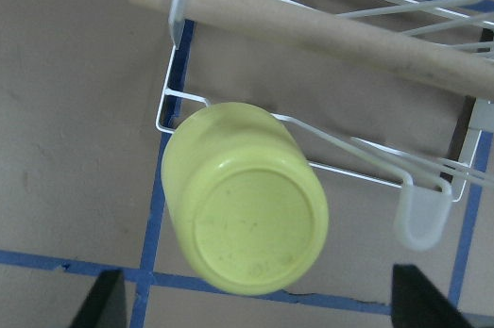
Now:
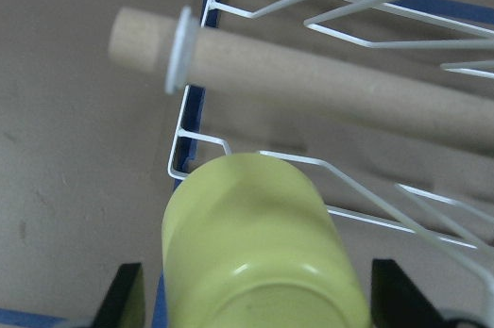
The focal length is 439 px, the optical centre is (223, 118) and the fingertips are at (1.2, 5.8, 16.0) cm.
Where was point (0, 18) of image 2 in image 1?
out of view
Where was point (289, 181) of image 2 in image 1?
[260, 115]
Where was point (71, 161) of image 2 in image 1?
[69, 118]
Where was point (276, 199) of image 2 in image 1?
[249, 124]
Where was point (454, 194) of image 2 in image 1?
[403, 148]
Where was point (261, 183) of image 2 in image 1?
[238, 117]
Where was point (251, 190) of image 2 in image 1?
[231, 121]
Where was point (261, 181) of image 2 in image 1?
[239, 116]
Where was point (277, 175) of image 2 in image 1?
[251, 112]
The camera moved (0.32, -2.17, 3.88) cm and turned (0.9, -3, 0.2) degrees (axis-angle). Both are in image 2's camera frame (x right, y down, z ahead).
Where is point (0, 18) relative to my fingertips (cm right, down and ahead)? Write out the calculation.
In image 1: out of view, so can't triangulate
Estimated depth ≈ 26.2 cm
Right of the camera = (x - centre x) * depth / focal length = (0 - 223) * 26.2 / 439 = -13.3 cm
Down from the camera = (y - centre y) * depth / focal length = (18 - 118) * 26.2 / 439 = -6.0 cm
From the fingertips = (right, down, depth) - fingertips = (-13.3, -6.0, 26.2) - (1.2, 5.8, 16.0) = (-14.5, -11.8, 10.2) cm
If I closed now, would that point be between the fingertips? no
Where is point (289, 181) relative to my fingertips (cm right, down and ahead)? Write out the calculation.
In image 1: (260, 115)
Lens distortion: small
Without the rotation = (260, 115) rotated by (-0.9, 3, -0.2) degrees = (283, 122)
Shift in y = 122 - 181 = -59 px
Pixels from centre = 122 - 118 = 4 px
Depth = (focal length * move down - pixels from centre * move ahead) / shift = (439 * (-2.17) - 4 * 3.88) / (-59) = (-952.63 - 15.52) / (-59) = -968.15 / (-59) = 16.4 cm
Right of the camera = (x - centre x) * depth / focal length = (289 - 223) * 16.4 / 439 = 2.5 cm
Down from the camera = (y - centre y) * depth / focal length = (181 - 118) * 16.4 / 439 = 2.4 cm
From the fingertips = (right, down, depth) - fingertips = (2.5, 2.4, 16.4) - (1.2, 5.8, 16.0) = (1.3, -3.4, 0.4) cm
If I closed now, would that point be between the fingertips? no
